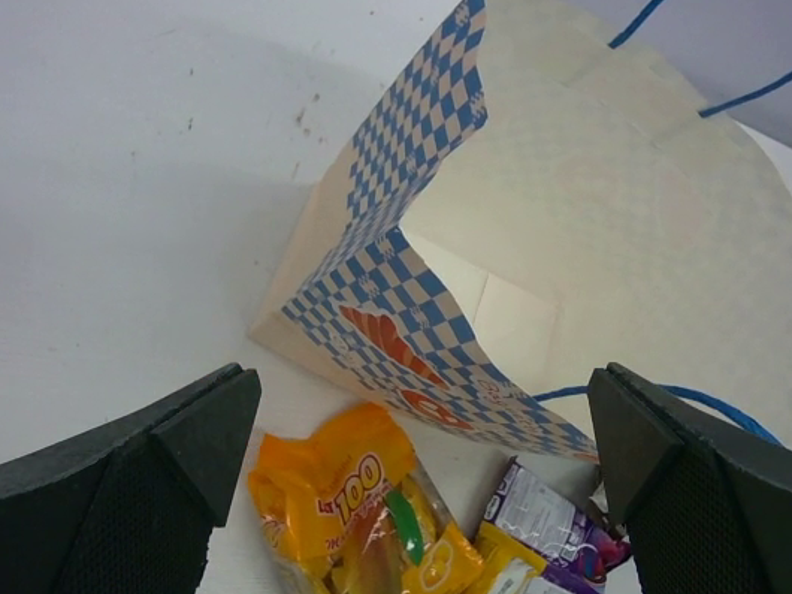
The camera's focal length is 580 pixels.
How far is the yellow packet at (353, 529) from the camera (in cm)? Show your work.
True size ≈ 12.1 cm
Endpoints: (283, 573), (431, 482)
Size in the image = √((431 − 283)² + (573 − 482)²) = 174 px
Depth = focal length × true size ÷ size in the image = 580 × 12.1 ÷ 174 = 40.3 cm
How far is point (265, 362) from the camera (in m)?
0.46
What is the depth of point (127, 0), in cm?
47.4
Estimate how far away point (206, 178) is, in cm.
47.3
